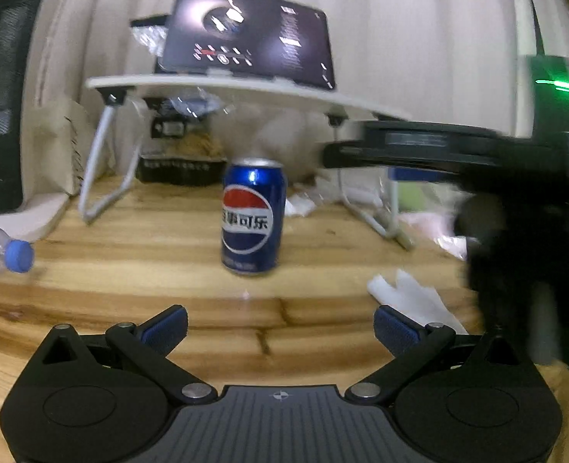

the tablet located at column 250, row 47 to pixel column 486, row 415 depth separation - 287 millimetres
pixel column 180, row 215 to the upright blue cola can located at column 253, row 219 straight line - 225 millimetres
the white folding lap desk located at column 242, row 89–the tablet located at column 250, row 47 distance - 73 millimetres
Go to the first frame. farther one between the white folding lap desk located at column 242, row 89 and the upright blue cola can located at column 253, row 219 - the white folding lap desk
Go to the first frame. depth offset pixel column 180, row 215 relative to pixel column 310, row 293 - 161 millimetres
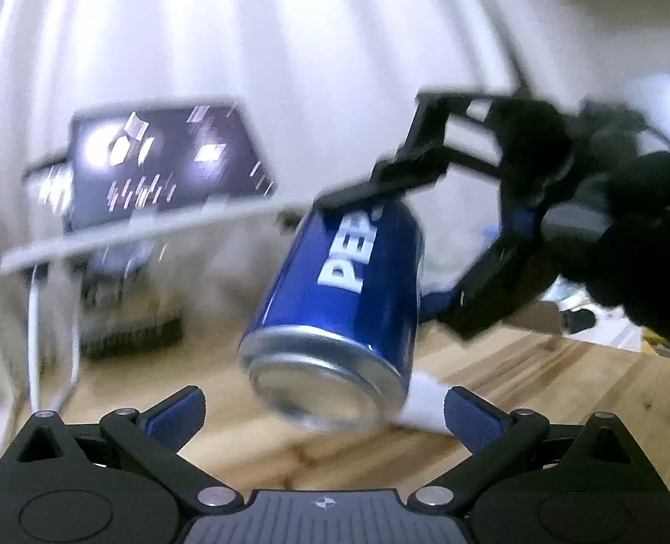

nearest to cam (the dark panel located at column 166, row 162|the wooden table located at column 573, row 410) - the wooden table
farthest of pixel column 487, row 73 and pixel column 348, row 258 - pixel column 487, row 73
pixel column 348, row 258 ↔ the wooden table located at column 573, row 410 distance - 235 millimetres
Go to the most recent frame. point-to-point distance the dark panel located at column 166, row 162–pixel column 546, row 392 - 462 millimetres
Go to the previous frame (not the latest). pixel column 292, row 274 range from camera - 314 millimetres
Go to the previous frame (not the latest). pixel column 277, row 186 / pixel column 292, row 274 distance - 101 millimetres
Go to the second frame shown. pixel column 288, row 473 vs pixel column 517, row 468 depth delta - 164 millimetres
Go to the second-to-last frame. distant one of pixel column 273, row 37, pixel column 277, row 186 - pixel column 273, row 37
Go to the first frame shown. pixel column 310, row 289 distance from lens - 291 millimetres
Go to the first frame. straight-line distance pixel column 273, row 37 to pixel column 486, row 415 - 441 millimetres
